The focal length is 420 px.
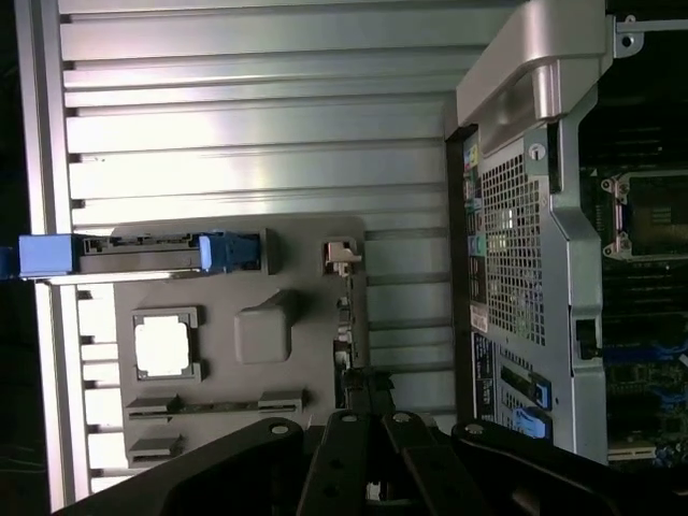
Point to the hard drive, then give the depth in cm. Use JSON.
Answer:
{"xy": [140, 248], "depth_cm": 21.6}

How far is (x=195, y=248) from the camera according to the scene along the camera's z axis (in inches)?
8.50

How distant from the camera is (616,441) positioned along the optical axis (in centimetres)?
35.7

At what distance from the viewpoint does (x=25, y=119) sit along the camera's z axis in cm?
37.0

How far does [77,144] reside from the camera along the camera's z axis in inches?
14.46

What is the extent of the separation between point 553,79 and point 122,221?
13.56 inches

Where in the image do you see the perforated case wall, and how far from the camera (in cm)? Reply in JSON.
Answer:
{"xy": [516, 246], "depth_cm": 26.4}

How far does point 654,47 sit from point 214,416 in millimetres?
397

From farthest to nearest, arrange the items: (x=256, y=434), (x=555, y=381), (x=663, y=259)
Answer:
(x=663, y=259) → (x=555, y=381) → (x=256, y=434)

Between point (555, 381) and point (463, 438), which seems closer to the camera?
point (463, 438)

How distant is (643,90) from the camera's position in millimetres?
330

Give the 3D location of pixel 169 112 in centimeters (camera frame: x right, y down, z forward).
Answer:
(-15.2, -13.2, 36.7)

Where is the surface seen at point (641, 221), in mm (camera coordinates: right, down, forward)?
(253, -35, 355)

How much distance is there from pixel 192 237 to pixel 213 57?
0.738ft

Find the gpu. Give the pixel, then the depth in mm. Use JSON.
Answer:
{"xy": [344, 333], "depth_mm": 301}

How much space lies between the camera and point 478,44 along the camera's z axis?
0.365 metres

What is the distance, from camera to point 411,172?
369mm

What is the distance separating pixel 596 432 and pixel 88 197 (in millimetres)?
410

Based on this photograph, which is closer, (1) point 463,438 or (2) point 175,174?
(1) point 463,438

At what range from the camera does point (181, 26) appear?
36.4 centimetres
